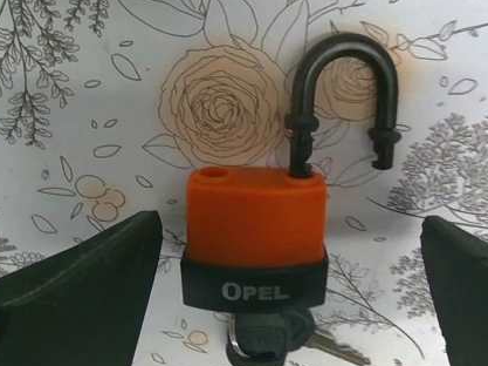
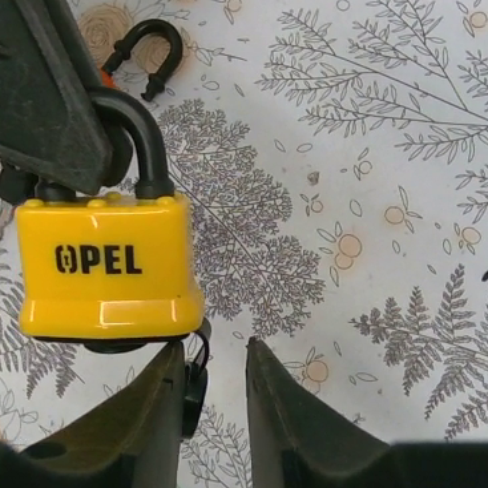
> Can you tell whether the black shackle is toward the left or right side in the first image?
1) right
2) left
1
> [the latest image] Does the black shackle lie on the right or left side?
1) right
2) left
2
